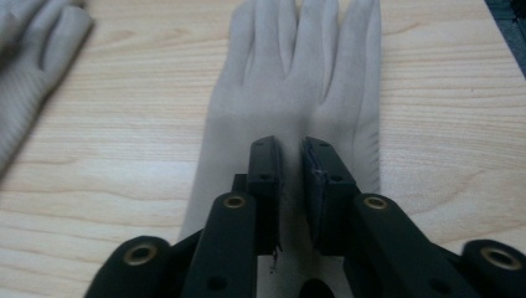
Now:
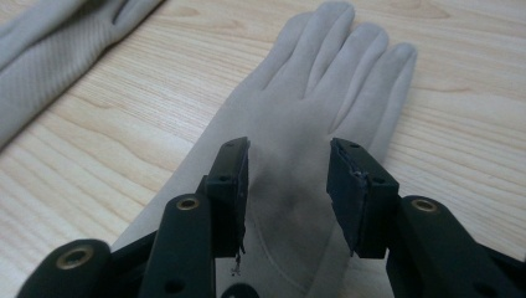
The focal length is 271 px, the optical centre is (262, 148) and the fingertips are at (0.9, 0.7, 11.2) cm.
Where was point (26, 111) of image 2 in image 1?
out of view
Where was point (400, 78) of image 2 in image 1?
[370, 29]
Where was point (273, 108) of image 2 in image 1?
[261, 97]
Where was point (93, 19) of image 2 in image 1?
[15, 71]
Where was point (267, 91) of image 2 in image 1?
[247, 83]
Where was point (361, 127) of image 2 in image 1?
[349, 88]
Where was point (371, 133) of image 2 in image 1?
[360, 91]
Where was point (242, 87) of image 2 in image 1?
[220, 89]
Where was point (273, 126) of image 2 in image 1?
[269, 111]
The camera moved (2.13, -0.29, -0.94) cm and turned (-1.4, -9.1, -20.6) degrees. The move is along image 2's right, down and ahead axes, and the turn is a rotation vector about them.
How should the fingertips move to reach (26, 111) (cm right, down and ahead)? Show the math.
Match in image 1: out of view, so can't triangulate
Estimated depth ≈ 15.1 cm
Right of the camera ≈ -13.3 cm
Down from the camera ≈ -2.1 cm
Offset = (right, down, depth) − fingertips = (-13.3, -2.1, 15.1) − (0.9, 0.7, 11.2) = (-14.2, -2.8, 3.9) cm
Would the fingertips close on that exact spot? no
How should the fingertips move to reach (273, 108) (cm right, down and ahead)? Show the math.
Match in image 1: (261, 97)
Lens distortion: small
With the camera's turn undone = (261, 97) rotated by (1.4, 9.1, 20.6) degrees = (323, 100)
Shift in x = 323 − 273 = 50 px
Pixels from centre = 323 − 262 = 61 px
Depth = (focal length × move right − pixels from centre × move ahead) / shift = (271 × 2.13 − 61 × (-0.94)) / 50 = (577.23 − (-57.34)) / 50 = 634.57 / 50 = 12.7 cm
Right of the camera = (x − centre x) × depth / focal length = (273 − 262) × 12.7 / 271 = 0.5 cm
Down from the camera = (y − centre y) × depth / focal length = (108 − 148) × 12.7 / 271 = -1.9 cm
Offset = (right, down, depth) − fingertips = (0.5, -1.9, 12.7) − (0.9, 0.7, 11.2) = (-0.4, -2.6, 1.5) cm
Would the fingertips close on that exact spot? no
